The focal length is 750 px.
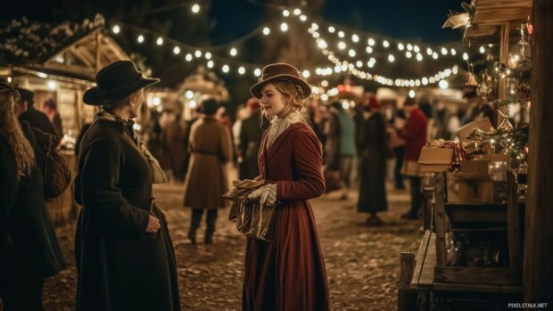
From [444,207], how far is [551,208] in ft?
3.39

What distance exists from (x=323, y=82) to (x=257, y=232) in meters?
25.9

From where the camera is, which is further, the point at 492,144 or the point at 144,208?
the point at 492,144

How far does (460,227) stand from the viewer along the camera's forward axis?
5.56m

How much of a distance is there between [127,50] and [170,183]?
13569 millimetres

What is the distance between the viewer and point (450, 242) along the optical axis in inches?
220

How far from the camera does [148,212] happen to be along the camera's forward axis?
4641 mm

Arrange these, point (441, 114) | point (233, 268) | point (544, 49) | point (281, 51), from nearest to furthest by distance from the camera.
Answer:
point (544, 49)
point (233, 268)
point (441, 114)
point (281, 51)

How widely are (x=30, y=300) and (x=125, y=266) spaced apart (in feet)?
4.94

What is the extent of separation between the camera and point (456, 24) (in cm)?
755

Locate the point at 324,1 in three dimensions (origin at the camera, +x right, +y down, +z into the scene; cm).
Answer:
(293, -947, 4603)

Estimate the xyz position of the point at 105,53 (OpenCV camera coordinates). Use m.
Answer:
(-3.89, -2.33, 17.08)

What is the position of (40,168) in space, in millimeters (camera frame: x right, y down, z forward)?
(-1971, 112, 6270)

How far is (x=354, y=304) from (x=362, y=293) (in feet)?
1.53

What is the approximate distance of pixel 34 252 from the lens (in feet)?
18.6

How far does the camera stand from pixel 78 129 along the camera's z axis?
16297 mm

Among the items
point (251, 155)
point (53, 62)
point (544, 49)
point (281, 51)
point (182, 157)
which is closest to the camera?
point (544, 49)

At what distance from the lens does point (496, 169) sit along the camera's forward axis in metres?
5.16

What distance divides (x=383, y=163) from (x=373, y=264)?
381 cm

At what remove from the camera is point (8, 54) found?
14062 mm

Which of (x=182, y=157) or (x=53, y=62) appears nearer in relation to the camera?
(x=53, y=62)

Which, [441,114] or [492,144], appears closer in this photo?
[492,144]

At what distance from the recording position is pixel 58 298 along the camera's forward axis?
25.2 ft
